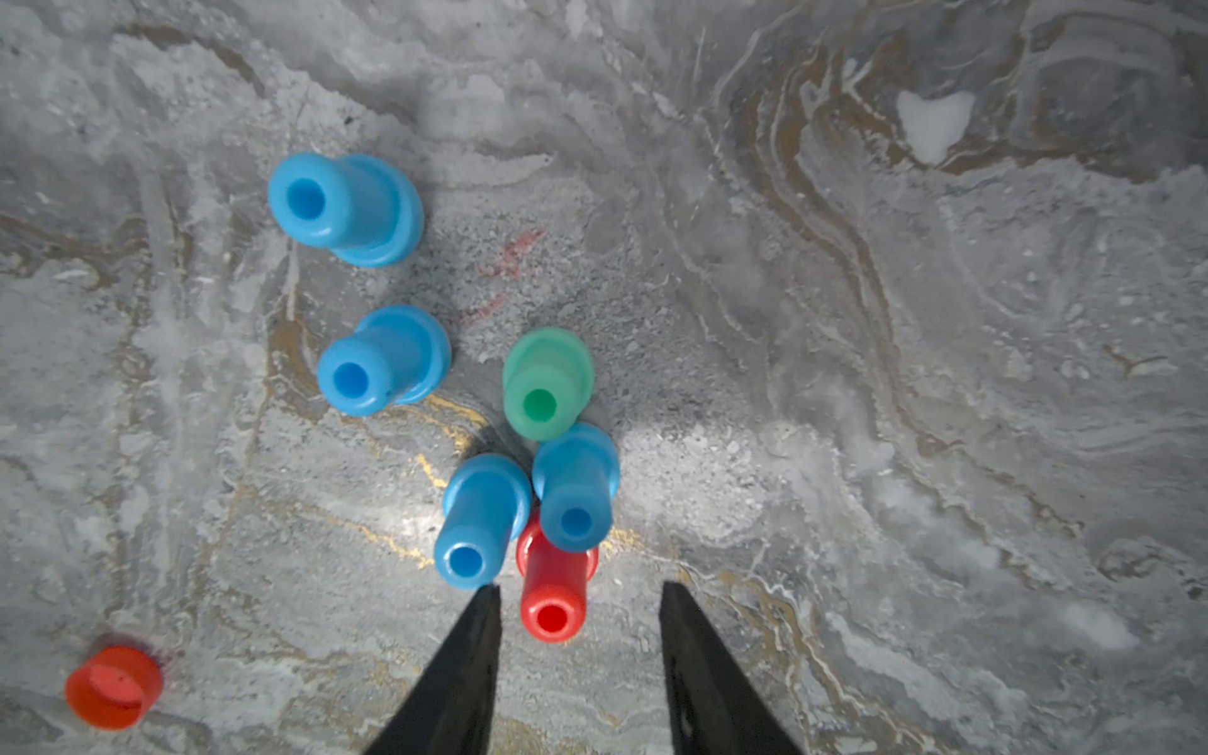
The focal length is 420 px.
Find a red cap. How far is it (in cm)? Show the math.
Location: (555, 572)
Edges: (519, 571), (586, 586)
Apparent size = sqrt((586 - 519)^2 + (586 - 571)^2) = 69 px
True size ≈ 1.9 cm
Depth = focal length * true size / apparent size = 420 * 1.9 / 69 = 11.6 cm
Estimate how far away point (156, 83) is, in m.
0.115
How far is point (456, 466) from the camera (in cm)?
13.8
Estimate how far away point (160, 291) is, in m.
0.126
